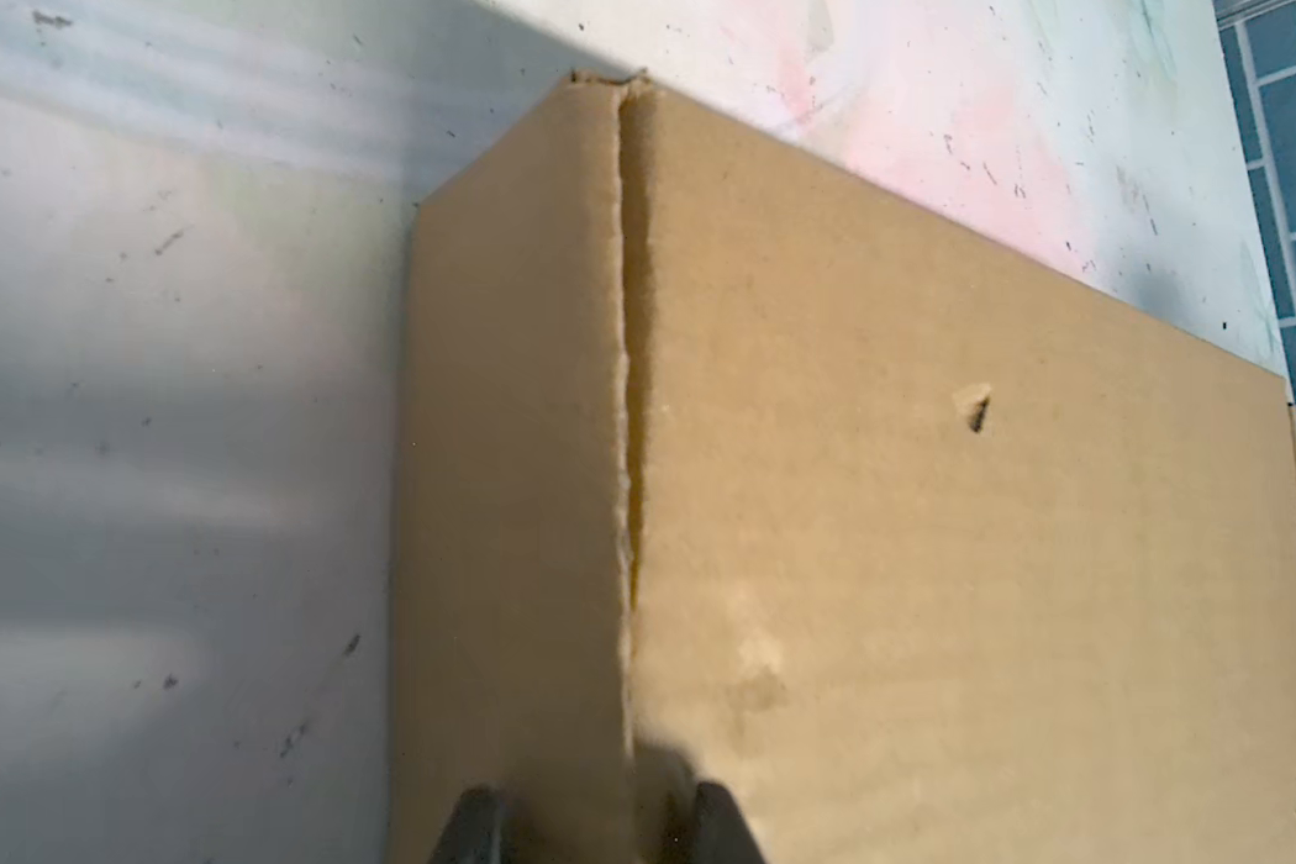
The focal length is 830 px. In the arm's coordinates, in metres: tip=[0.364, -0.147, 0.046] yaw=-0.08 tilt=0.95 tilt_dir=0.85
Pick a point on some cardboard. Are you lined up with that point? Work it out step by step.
Cardboard: pixel (853, 528)
Going straight down, the gripper lands at: (578, 825)
Gap right in the picture ≈ 0.043 m
Gap up in the picture ≈ 0.032 m
Picture right, in the arm's axes = (cos(yaw), sin(yaw)) = (cos(-0.08), sin(-0.08)) = (0.997, -0.080)
Picture up, in the arm's axes = (-sin(yaw), cos(yaw)) = (0.080, 0.997)
Move = gap right * picture right + gap up * picture up = 0.043 * (0.997, -0.080) + 0.032 * (0.080, 0.997) = (0.045, 0.028) m
Target = tip + move = (0.364, -0.147) + (0.045, 0.028) = (0.409, -0.119) m
Distance to move = sqrt(0.045^2 + 0.028^2) = 0.053 m
Lined up (within 0.02 m)? 0.053 >= 0.02, so no
